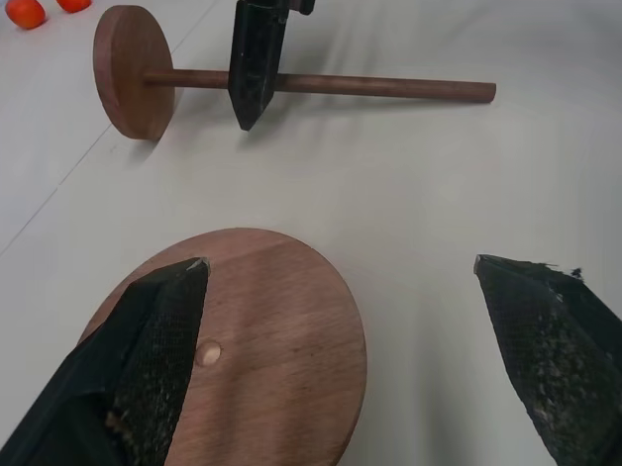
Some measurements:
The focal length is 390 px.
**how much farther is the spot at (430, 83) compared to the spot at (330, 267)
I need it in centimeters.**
6.4 centimetres farther.

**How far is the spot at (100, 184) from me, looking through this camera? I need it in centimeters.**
The depth is 29.3 centimetres.

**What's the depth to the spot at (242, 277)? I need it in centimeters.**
It's 19.5 centimetres away.

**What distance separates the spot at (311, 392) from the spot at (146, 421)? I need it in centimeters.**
Roughly 10.0 centimetres.

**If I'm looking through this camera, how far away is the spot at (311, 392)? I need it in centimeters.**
15.5 centimetres.

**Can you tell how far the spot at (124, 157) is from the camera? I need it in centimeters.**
Looks like 30.7 centimetres.

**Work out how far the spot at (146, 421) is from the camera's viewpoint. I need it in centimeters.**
Maybe 6.4 centimetres.

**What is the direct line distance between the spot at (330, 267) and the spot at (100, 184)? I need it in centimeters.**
I'd say 20.5 centimetres.

